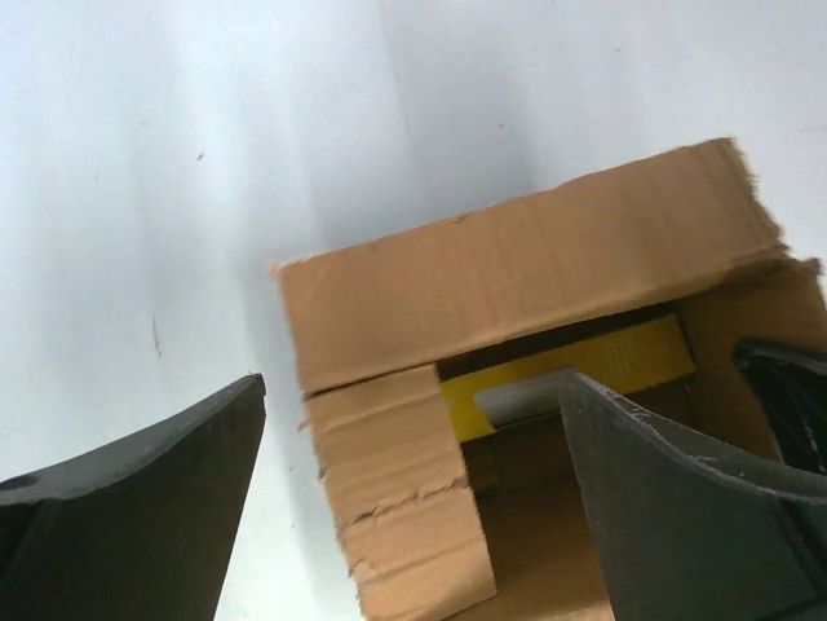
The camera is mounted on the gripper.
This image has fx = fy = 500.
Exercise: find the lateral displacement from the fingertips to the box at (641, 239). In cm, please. 9.2 cm to the right.
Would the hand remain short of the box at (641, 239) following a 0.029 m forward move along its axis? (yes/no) Yes.
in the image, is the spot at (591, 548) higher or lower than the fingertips Lower.
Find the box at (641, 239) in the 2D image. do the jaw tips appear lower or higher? Lower.
